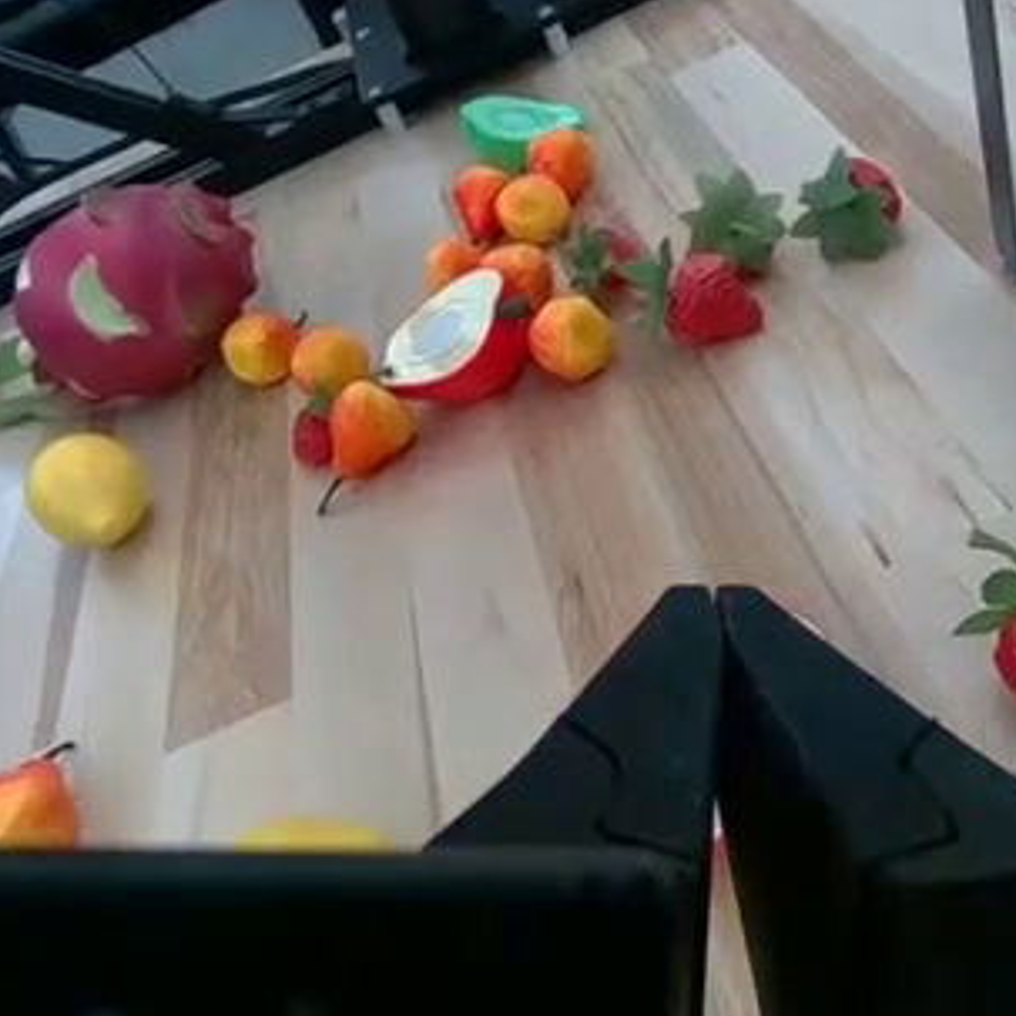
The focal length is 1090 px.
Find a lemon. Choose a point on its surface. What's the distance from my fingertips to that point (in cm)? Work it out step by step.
Where the fingertips would meet: pixel (717, 627), depth ≈ 10.9 cm
Lemon: pixel (85, 474), depth ≈ 41.4 cm
Forward = object depth - fingertip depth = 41.4 - 10.9 = 30.5 cm
Right of the fingertips ≈ -21.1 cm
Down from the fingertips ≈ -0.6 cm
Straight-line distance = √(forward² + right² + down²) = √(30.5² + (-21.1)² + (-0.6)²) = 37.1 cm
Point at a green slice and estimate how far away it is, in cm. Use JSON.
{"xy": [501, 119], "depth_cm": 53.1}
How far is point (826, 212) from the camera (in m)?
0.387
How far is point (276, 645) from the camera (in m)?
0.361
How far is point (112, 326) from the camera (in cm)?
45.7
